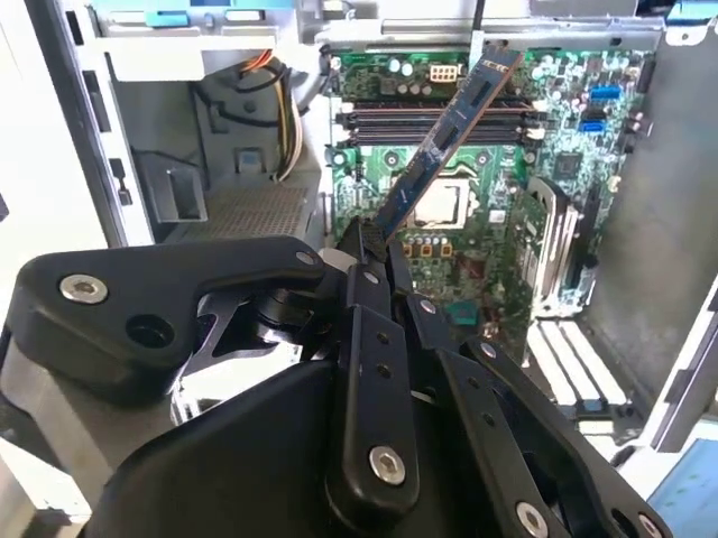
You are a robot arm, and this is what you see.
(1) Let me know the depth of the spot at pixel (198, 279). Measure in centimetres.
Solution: About 8.3cm
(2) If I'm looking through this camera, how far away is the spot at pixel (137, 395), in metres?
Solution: About 0.065m
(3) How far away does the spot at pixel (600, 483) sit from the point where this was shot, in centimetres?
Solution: About 8.1cm
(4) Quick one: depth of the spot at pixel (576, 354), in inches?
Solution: About 15.9in
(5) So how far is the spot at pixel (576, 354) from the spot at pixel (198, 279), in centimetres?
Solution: About 40.3cm
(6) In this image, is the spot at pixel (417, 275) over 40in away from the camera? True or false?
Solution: False
